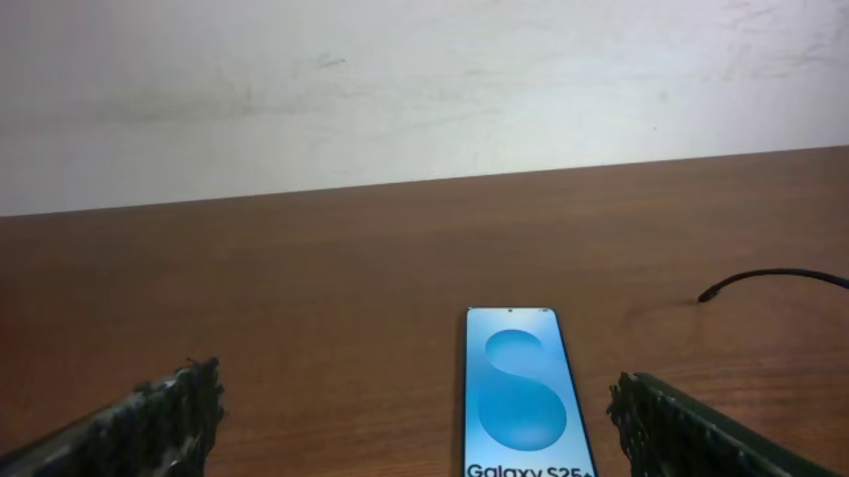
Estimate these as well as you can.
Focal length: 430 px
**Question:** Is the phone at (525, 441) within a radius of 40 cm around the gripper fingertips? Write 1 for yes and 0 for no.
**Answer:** 1

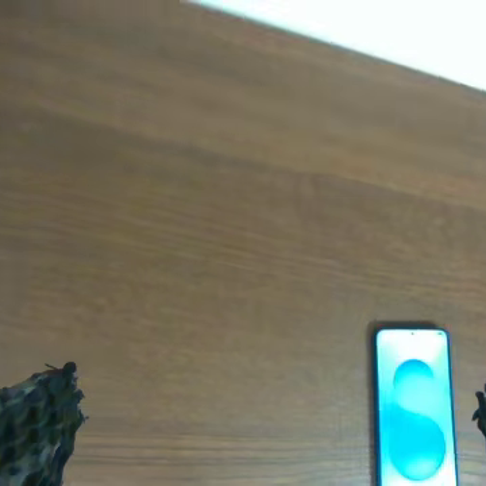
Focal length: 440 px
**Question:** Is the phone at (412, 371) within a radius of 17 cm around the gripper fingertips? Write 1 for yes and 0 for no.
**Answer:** 0

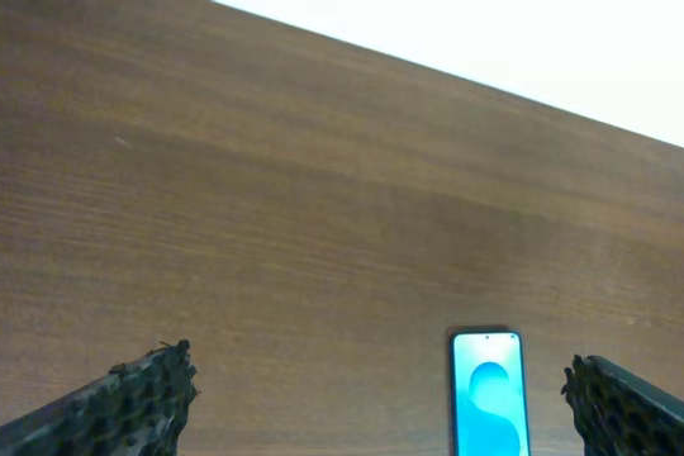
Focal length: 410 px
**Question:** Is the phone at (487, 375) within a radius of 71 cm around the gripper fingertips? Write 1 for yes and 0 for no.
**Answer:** 1

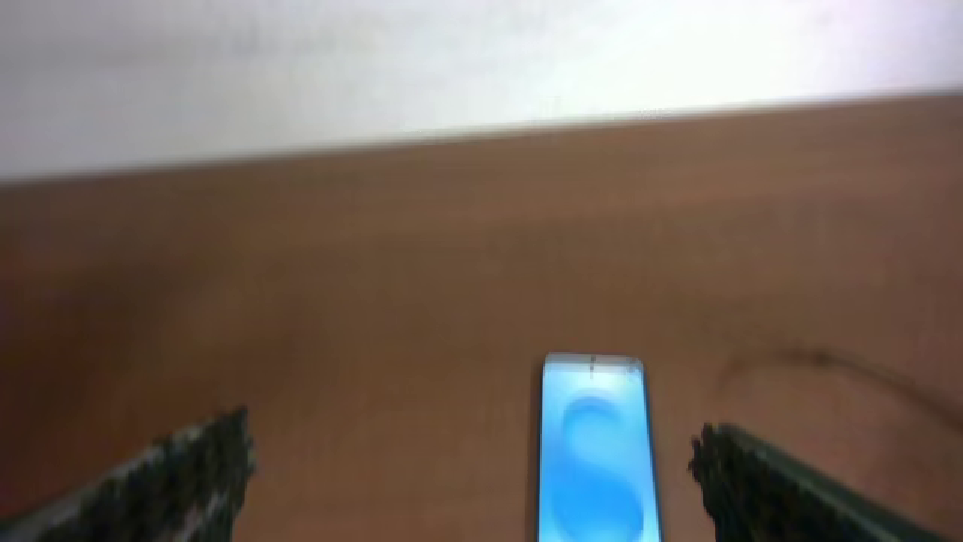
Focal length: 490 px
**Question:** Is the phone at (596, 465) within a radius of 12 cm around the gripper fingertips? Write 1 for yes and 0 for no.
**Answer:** 0

